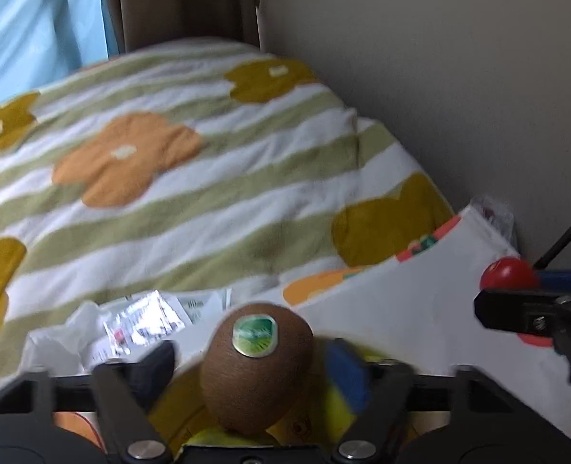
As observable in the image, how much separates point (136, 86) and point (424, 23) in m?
0.689

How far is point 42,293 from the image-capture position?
408 millimetres

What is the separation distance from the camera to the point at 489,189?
701 mm

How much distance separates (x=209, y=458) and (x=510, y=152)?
0.769m

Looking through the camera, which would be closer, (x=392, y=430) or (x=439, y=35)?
(x=392, y=430)

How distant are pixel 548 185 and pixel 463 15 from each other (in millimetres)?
371

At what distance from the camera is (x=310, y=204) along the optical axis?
545 millimetres

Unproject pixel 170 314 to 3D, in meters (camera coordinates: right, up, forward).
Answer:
(-0.124, -0.088, 0.364)

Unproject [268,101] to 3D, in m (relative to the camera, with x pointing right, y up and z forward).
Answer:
(-0.033, 0.282, 0.735)

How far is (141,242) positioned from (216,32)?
1005 mm

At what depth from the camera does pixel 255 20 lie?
3.704 ft

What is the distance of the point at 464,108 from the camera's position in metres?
0.672

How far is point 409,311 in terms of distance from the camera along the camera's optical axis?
241 millimetres

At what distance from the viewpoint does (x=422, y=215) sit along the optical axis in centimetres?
52.7

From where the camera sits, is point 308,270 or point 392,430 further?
point 308,270

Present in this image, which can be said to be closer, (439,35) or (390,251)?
(390,251)

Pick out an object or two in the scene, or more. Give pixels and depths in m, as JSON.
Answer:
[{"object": "brown kiwi", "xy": [256, 367], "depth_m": 0.123}]

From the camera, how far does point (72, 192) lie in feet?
1.794
